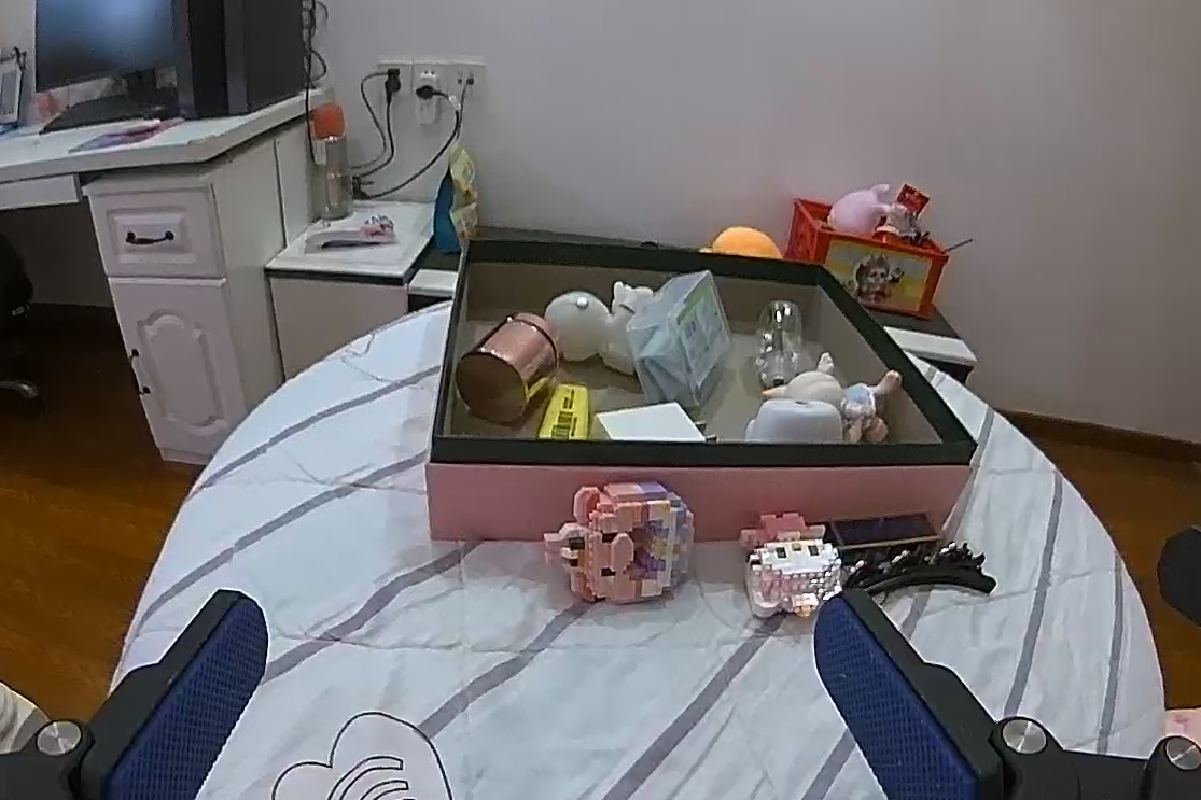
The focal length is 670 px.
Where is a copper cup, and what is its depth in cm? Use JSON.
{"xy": [510, 373], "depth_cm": 35.1}
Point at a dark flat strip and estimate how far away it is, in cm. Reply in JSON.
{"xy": [884, 530], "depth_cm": 30.2}
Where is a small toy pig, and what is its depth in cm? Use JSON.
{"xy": [620, 537], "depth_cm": 26.4}
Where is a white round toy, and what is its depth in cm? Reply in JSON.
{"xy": [583, 325], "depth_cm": 40.4}
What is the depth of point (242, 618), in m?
0.10
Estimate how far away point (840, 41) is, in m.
1.19
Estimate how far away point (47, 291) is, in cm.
176.9
